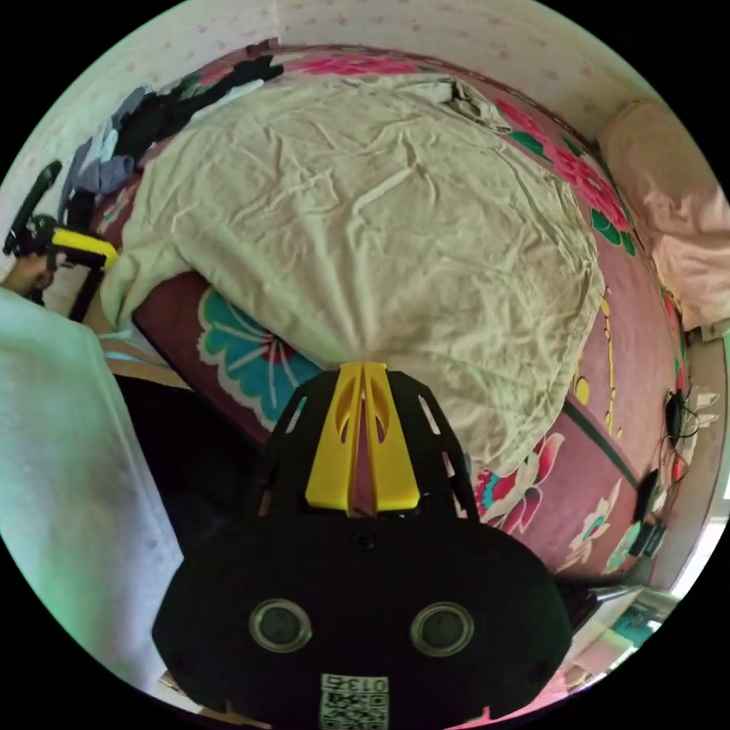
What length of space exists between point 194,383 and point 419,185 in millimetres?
349

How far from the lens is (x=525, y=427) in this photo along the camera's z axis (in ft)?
0.57

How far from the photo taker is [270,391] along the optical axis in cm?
19.8

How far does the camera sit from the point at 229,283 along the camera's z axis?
0.617ft

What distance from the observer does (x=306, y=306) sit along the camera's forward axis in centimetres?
19.6

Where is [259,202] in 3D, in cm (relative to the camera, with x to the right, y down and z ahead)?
(-12.0, -18.8, 20.6)

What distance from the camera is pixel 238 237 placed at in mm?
199

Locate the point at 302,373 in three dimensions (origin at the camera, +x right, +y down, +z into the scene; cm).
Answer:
(-5.6, 0.7, 19.9)

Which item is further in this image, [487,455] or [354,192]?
[354,192]

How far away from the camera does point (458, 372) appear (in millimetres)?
183

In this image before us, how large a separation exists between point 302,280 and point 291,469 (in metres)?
0.18

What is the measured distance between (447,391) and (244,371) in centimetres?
18.5

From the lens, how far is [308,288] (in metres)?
0.20

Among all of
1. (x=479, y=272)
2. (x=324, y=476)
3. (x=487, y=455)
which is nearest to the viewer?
(x=324, y=476)

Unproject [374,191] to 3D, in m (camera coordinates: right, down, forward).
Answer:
(0.012, -0.199, 0.219)

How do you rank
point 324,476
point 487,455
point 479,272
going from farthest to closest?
point 479,272 > point 487,455 > point 324,476

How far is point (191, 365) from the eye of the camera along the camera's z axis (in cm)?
19.9

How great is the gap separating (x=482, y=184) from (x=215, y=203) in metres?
0.36

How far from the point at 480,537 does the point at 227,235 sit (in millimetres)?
301

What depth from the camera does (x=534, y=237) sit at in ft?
0.72
